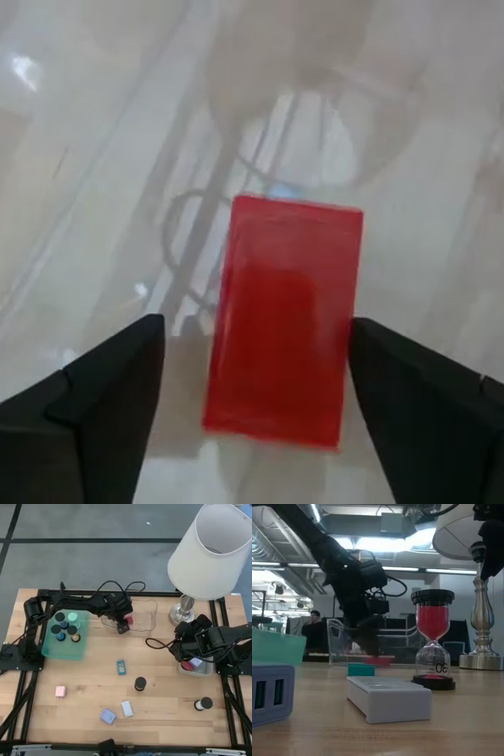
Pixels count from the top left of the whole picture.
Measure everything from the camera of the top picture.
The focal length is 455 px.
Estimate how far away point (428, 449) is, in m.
0.07
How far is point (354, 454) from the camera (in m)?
0.13
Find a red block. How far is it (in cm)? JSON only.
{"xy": [283, 321], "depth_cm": 11.3}
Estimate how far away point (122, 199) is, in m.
0.15
